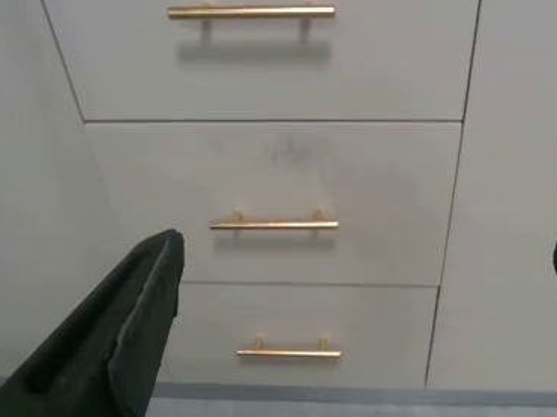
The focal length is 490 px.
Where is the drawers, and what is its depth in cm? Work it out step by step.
Position in the image: (272, 200)
Opposite edges: (113, 204), (448, 204)
Apparent size = 448 - 113 = 335 px
Physical size ≈ 40.3 cm
Depth = focal length · physical size / apparent size = 490 · 40.3 / 335 = 58.9 cm
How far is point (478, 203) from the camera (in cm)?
58.3
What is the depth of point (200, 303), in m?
0.702
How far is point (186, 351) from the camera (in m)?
0.778
